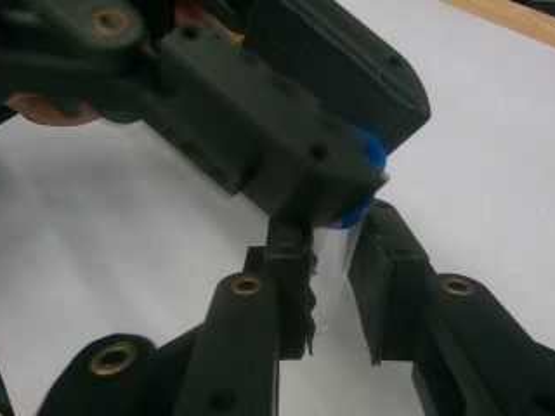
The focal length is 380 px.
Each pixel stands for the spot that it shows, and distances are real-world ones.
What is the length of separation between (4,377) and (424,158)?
295 mm

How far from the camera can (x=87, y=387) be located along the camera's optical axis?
0.053 m

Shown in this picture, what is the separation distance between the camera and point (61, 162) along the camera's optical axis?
299 mm

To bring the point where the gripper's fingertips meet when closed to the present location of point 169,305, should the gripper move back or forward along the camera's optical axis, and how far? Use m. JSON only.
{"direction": "forward", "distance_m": 0.111}

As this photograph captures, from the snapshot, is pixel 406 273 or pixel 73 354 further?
pixel 73 354

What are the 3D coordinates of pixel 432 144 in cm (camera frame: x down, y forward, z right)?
(-4.9, 28.5, 12.0)

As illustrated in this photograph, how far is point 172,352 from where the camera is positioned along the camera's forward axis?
0.221 feet

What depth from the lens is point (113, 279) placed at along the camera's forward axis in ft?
0.772

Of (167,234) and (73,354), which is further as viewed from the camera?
(167,234)

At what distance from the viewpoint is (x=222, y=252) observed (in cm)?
24.2

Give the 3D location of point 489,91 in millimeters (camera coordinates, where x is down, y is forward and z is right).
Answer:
(-101, 317, 184)

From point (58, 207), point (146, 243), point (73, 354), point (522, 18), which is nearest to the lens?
point (73, 354)

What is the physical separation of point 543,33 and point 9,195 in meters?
0.533

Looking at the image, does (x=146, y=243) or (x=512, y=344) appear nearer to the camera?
(x=512, y=344)

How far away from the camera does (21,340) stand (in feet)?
0.712

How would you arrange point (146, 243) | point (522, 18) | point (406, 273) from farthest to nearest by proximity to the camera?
point (522, 18) → point (146, 243) → point (406, 273)

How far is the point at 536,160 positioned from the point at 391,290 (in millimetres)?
261

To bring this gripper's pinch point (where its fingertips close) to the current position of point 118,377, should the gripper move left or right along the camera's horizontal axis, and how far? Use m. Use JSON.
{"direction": "left", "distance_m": 0.036}

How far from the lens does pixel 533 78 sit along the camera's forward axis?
32.4 centimetres

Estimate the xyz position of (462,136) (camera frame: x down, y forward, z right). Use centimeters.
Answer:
(-5.6, 28.9, 14.5)

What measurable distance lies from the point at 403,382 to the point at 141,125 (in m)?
0.271

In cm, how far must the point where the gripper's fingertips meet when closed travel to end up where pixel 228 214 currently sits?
15.5

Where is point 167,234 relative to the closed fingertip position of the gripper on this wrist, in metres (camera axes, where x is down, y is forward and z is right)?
(0.009, 0.141, -0.086)

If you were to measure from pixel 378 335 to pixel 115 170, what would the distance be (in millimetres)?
260

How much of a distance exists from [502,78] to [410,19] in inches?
4.82

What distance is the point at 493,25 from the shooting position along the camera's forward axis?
0.377 m

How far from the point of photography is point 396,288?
7.6 cm
